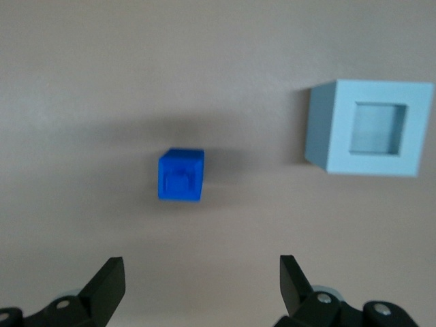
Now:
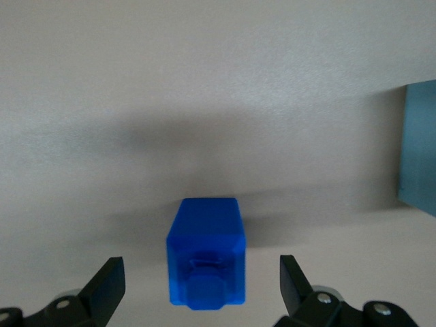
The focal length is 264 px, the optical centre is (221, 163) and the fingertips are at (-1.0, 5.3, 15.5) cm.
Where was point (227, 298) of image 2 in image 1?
[189, 193]
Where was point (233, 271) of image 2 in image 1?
[194, 179]
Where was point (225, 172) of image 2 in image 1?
[198, 133]
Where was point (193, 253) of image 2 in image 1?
[173, 167]
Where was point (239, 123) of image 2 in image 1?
[208, 103]
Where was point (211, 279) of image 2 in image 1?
[181, 178]
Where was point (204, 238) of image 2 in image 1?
[179, 160]
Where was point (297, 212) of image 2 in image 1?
[241, 163]
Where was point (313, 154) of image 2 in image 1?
[253, 125]
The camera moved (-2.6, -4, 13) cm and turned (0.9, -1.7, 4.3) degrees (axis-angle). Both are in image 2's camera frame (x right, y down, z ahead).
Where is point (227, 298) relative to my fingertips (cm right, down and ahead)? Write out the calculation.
Match in image 1: (189, 193)
Lens distortion: small
Without the rotation = (189, 193) rotated by (-0.9, 1.7, -4.3) degrees = (199, 199)
Disparity in y = 199 − 298 = -99 px
Pixels from centre = 199 − 163 = 36 px
Depth = (focal length × move down − pixels from centre × move ahead) ÷ disparity = (264 × (-4) − 36 × 13) ÷ (-99) = (-1056 − 468) ÷ (-99) = -1524 ÷ (-99) = 15.4 cm
Right of the camera = (x − centre x) × depth ÷ focal length = (227 − 221) × 15.4 ÷ 264 = 0.4 cm
Down from the camera = (y − centre y) × depth ÷ focal length = (298 − 163) × 15.4 ÷ 264 = 7.9 cm
Offset = (right, down, depth) − fingertips = (0.4, 7.9, 15.4) − (-1.0, 5.3, 15.5) = (1.4, 2.6, -0.1) cm
Between the fingers? no
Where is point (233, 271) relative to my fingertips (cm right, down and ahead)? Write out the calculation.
Match in image 1: (194, 179)
Lens distortion: small
Without the rotation = (194, 179) rotated by (-0.9, 1.7, -4.3) degrees = (203, 185)
Disparity in y = 185 − 271 = -86 px
Pixels from centre = 185 − 163 = 22 px
Depth = (focal length × move down − pixels from centre × move ahead) ÷ disparity = (264 × (-4) − 22 × 13) ÷ (-86) = (-1056 − 286) ÷ (-86) = -1342 ÷ (-86) = 15.6 cm
Right of the camera = (x − centre x) × depth ÷ focal length = (233 − 221) × 15.6 ÷ 264 = 0.7 cm
Down from the camera = (y − centre y) × depth ÷ focal length = (271 − 163) × 15.6 ÷ 264 = 6.4 cm
Offset = (right, down, depth) − fingertips = (0.7, 6.4, 15.6) − (-1.0, 5.3, 15.5) = (1.7, 1.1, 0.1) cm
Between the fingers? maybe
